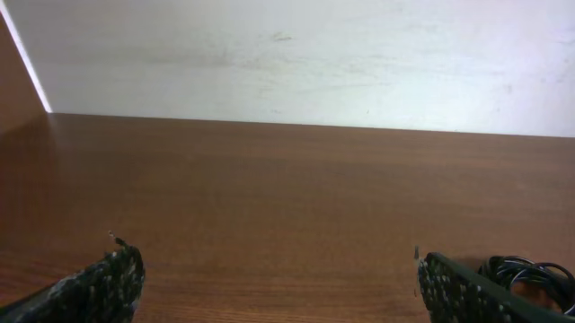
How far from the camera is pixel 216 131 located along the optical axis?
58.3 cm

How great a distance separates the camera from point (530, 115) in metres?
0.592

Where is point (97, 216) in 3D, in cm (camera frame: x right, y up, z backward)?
(-23.6, -6.8, -35.8)

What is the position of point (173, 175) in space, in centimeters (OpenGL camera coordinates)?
(-17.3, -2.0, -44.1)

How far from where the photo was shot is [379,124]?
24.50 inches

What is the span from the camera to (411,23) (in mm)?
521

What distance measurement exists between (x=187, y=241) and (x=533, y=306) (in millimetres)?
318

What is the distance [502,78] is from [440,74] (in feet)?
0.391

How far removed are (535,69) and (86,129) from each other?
0.875 m

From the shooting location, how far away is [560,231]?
0.361m

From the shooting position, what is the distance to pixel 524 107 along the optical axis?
1.916 ft

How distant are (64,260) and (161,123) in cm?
36.3

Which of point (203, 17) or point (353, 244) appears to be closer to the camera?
point (353, 244)

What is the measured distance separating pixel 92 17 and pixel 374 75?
0.552 metres

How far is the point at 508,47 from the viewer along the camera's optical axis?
530 millimetres

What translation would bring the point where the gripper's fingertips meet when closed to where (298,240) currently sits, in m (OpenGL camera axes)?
(0.013, -0.056, -0.240)

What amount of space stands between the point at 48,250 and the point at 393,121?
599 mm

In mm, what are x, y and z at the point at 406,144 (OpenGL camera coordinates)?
(227, 34, -560)

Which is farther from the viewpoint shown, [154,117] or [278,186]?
[154,117]

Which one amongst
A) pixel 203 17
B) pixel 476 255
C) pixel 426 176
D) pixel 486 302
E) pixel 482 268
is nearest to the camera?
pixel 486 302

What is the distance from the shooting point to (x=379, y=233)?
1.142 feet

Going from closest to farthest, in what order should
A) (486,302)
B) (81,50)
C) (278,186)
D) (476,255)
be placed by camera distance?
1. (486,302)
2. (476,255)
3. (278,186)
4. (81,50)

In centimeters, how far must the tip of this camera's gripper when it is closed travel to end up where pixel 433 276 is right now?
4.6

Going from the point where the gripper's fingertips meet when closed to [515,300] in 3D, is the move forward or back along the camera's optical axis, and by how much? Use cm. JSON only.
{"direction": "back", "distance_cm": 3.0}

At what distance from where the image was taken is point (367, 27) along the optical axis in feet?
1.732

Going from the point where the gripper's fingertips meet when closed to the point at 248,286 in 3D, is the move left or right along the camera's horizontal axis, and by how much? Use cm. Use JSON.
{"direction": "left", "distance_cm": 3.8}

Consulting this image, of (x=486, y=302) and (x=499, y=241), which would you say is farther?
(x=499, y=241)
